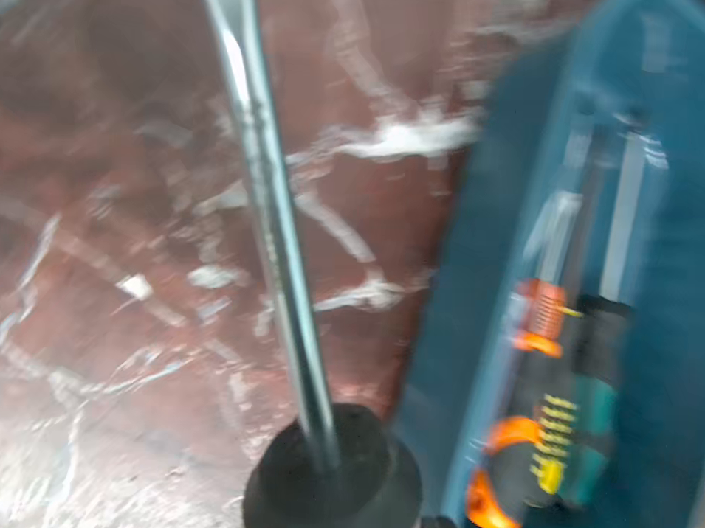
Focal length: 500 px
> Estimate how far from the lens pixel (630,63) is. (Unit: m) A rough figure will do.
Pixel (630,63) sits about 0.24 m away.
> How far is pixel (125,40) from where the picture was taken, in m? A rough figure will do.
Maybe 0.17 m.
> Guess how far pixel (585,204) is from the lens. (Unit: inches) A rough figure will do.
Somewhere near 11 in.
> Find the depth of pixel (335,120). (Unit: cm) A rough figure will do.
About 21 cm from the camera.
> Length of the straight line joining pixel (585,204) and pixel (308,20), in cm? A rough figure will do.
Roughly 18 cm in a straight line.
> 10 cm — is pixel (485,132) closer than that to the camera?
no
